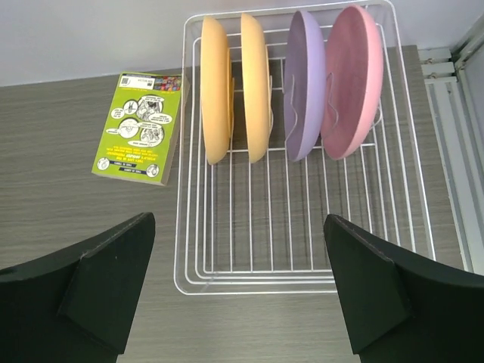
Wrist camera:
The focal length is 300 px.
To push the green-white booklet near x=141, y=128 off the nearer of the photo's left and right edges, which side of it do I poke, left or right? Right
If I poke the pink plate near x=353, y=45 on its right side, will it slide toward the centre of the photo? Yes
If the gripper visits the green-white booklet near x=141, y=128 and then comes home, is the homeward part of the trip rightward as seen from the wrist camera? Yes
